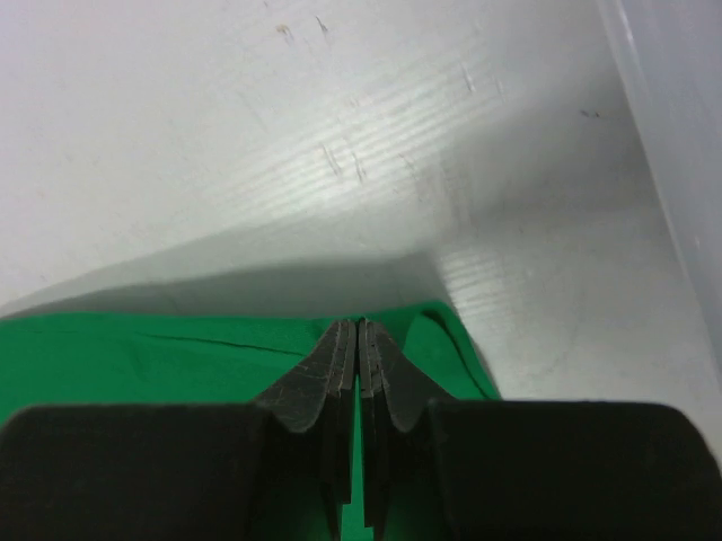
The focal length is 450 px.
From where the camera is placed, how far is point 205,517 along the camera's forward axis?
0.094 feet

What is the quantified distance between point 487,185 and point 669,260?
7.2 centimetres

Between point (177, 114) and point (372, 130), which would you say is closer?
point (372, 130)

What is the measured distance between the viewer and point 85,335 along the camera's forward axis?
0.263m

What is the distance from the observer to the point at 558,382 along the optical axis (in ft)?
0.639

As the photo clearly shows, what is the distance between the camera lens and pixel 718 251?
0.518 ft

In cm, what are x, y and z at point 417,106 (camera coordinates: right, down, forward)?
(2.3, -6.2, 16.9)

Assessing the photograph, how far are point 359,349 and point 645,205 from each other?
119 millimetres

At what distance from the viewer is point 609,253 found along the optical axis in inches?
6.65

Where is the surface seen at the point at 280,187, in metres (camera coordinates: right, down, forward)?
(-0.035, -0.036, 0.198)

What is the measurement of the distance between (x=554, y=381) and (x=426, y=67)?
0.467 ft

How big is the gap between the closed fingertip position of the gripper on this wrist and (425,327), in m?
0.058

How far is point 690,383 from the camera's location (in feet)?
0.584

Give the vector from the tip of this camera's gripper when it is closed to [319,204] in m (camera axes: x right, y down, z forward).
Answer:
(-0.014, -0.047, 0.046)

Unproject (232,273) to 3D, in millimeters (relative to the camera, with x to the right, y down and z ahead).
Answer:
(-63, 2, 223)

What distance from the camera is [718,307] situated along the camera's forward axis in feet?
0.541

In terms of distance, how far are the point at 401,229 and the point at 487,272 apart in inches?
1.59

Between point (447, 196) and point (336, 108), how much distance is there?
0.186 feet

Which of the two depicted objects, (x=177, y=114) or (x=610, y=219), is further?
(x=177, y=114)

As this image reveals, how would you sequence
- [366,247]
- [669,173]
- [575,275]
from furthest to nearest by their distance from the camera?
[366,247], [575,275], [669,173]

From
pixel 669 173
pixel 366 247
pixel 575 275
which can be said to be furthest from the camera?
pixel 366 247

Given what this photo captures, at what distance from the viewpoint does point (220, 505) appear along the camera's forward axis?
0.095 feet

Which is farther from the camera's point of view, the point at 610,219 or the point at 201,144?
the point at 201,144

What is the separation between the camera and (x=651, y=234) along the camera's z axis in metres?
0.162

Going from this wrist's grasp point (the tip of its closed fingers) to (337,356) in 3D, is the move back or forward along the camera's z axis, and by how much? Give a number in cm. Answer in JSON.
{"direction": "back", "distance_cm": 4.1}

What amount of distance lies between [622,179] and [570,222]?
23 millimetres

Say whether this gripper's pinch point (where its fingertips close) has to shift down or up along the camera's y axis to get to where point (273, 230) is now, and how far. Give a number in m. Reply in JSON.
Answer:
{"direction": "up", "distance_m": 0.037}
